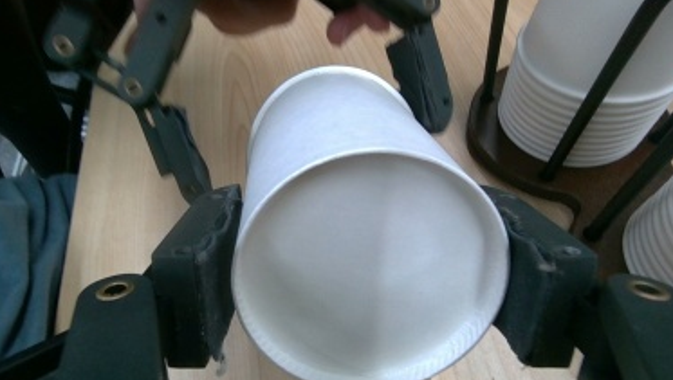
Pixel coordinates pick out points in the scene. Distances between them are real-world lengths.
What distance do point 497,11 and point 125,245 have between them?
0.821 feet

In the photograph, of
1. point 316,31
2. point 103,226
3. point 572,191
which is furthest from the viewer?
point 316,31

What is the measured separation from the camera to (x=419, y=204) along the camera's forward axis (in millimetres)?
72

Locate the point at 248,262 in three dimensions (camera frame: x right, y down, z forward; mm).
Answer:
(-17, 14, 74)

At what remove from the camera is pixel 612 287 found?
6.5 cm

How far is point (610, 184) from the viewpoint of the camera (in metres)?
0.21

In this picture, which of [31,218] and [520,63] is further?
[31,218]

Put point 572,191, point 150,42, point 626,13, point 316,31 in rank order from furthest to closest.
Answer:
1. point 316,31
2. point 572,191
3. point 626,13
4. point 150,42

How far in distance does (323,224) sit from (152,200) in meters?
0.22

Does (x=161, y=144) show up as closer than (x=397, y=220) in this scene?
No

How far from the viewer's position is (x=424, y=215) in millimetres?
73

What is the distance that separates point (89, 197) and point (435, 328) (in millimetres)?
271

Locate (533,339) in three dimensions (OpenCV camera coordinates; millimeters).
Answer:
(37, 28, 74)

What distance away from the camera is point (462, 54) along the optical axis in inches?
11.47

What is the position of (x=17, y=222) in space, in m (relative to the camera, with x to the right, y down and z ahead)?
(-0.186, 0.019, 0.219)

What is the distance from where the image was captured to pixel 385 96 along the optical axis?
4.39 inches

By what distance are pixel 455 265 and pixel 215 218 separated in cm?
4.9

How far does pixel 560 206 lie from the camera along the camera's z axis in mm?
216

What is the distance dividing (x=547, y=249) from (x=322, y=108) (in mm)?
55

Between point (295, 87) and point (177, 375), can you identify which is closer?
point (295, 87)

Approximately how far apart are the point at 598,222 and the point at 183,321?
188 millimetres

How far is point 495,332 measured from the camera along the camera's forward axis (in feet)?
0.61

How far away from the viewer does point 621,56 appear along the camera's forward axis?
14.5cm
